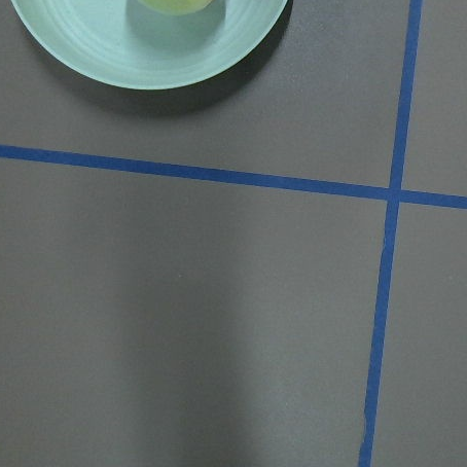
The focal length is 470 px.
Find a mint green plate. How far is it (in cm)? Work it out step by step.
Location: (83, 16)
Opposite edges: (30, 31), (268, 31)
Span in pixels = 268 − 30 = 238 px
Physical span ≈ 18.0 cm
Distance = focal length × physical span / span in pixels = 470 × 18.0 / 238 = 35.5 cm
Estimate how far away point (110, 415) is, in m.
0.390
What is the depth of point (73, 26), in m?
0.375
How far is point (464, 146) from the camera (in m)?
0.397
